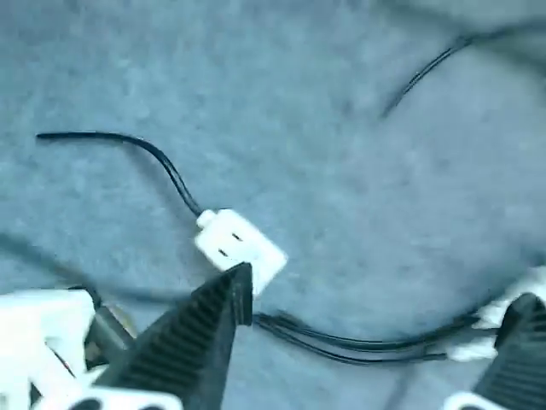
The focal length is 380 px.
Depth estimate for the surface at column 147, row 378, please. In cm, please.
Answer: 7.9
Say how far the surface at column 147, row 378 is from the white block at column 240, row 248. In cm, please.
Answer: 14.1
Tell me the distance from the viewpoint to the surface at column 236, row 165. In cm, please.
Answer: 23.7
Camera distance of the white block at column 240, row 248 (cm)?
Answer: 22.0
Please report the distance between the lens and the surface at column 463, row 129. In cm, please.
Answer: 22.8
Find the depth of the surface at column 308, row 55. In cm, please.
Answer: 23.2
